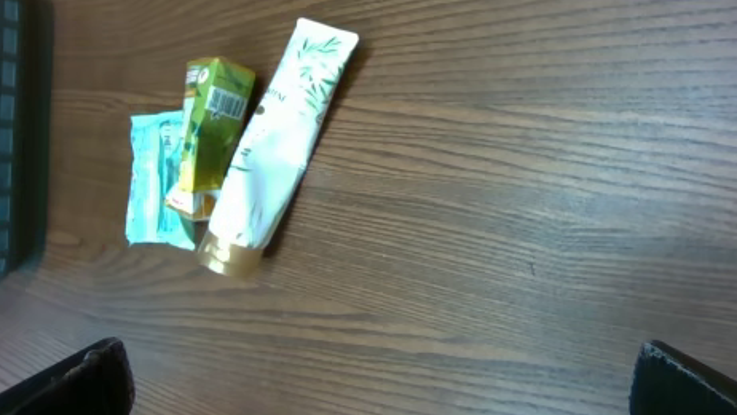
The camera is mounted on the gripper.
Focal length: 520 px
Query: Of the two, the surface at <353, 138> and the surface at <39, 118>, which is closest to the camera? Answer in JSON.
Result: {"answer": "surface at <353, 138>"}
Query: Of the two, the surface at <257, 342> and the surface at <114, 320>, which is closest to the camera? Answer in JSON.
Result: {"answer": "surface at <257, 342>"}
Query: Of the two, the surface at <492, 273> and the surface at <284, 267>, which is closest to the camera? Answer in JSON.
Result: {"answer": "surface at <492, 273>"}
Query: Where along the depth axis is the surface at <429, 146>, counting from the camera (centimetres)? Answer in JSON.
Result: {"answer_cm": 38.1}
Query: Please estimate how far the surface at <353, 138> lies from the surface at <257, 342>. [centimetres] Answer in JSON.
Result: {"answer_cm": 19.7}
